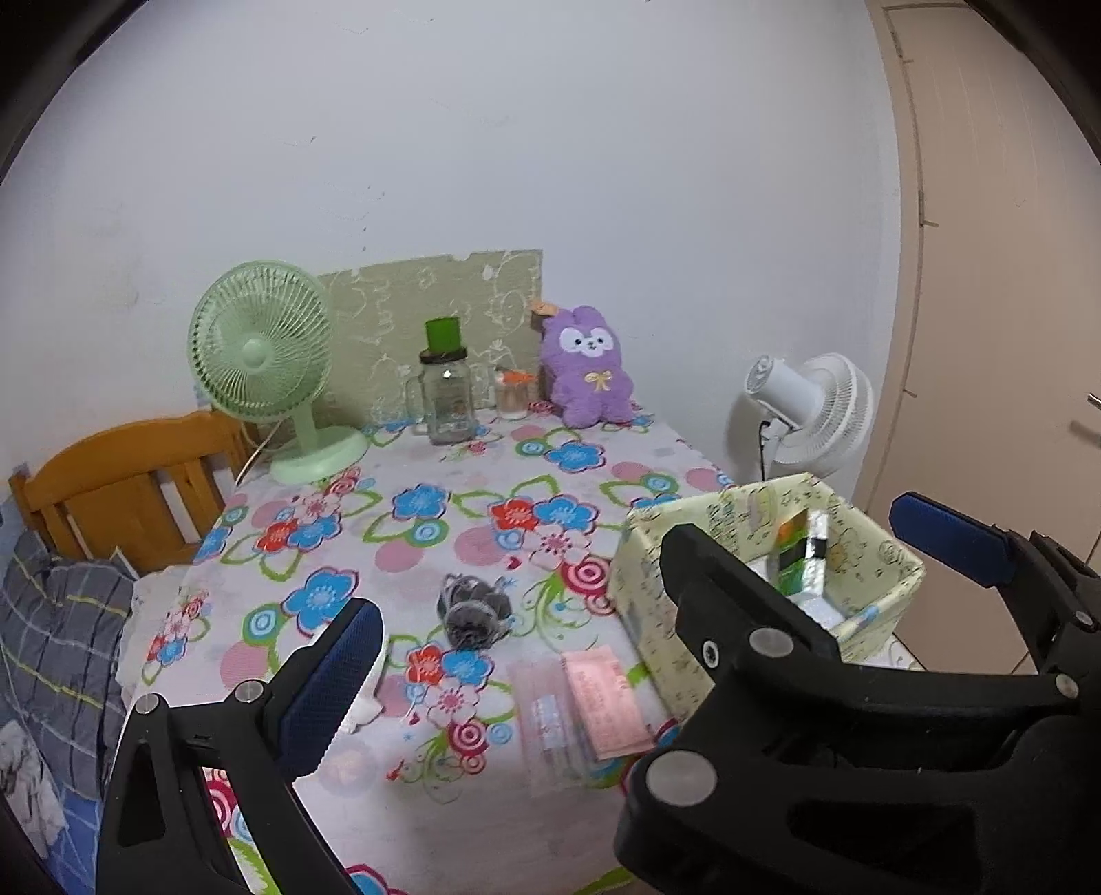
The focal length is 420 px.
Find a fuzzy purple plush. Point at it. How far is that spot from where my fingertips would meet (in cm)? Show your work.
Where the fingertips would meet: pixel (554, 591), depth: about 13.1 cm
Fuzzy purple plush: pixel (579, 352), depth: about 66.3 cm
Ahead = object depth - fingertip depth = 66.3 - 13.1 = 53.2 cm
Right of the fingertips: about 3.9 cm
Down from the fingertips: about -24.2 cm
Total distance = sqrt(ahead^2 + right^2 + down^2) = sqrt(53.2^2 + 3.9^2 + (-24.2)^2) = 58.6 cm
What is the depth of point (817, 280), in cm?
81.7
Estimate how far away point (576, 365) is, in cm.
66.1
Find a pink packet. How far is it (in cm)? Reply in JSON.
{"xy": [610, 712], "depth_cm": 25.4}
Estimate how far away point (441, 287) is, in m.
0.649
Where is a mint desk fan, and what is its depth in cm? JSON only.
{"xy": [261, 330], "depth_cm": 39.8}
